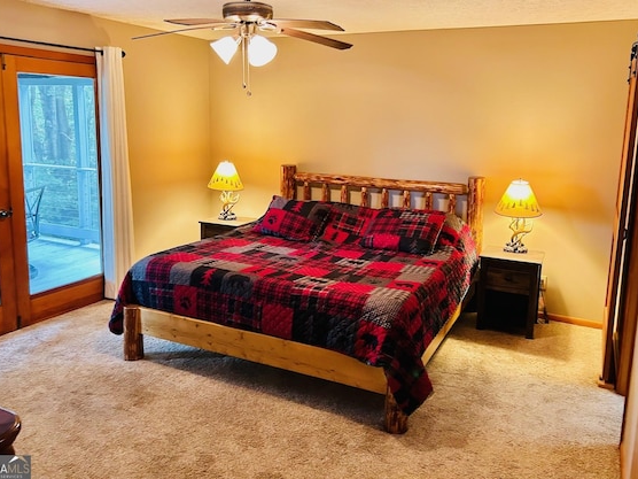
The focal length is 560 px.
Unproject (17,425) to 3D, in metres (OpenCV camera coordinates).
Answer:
(-0.66, 0.41, 1.24)

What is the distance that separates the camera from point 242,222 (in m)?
5.58

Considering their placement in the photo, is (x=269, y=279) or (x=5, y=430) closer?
(x=5, y=430)

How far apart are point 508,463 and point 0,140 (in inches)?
154

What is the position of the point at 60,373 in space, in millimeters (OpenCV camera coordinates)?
(-1652, 857, 3587)

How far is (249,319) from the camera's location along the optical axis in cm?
339

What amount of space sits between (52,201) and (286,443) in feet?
9.76

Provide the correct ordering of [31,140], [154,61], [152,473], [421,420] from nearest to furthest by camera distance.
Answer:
1. [152,473]
2. [421,420]
3. [31,140]
4. [154,61]

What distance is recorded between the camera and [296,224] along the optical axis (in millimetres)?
4710

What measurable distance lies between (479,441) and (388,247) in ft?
5.90

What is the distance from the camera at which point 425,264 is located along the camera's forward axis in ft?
12.8

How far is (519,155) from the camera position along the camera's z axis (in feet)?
15.2

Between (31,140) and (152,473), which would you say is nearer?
(152,473)

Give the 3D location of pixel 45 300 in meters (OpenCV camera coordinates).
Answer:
(-2.21, 0.49, 4.54)

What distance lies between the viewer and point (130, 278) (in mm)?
3781

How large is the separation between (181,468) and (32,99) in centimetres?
311

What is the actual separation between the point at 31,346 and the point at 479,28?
424 centimetres

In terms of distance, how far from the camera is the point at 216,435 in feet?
9.55

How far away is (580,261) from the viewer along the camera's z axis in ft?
14.9

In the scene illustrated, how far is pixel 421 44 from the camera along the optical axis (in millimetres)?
4827

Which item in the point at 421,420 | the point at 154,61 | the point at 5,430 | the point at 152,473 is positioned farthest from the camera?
the point at 154,61

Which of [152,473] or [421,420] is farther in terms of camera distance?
[421,420]

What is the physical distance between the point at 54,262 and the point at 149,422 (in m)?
2.22
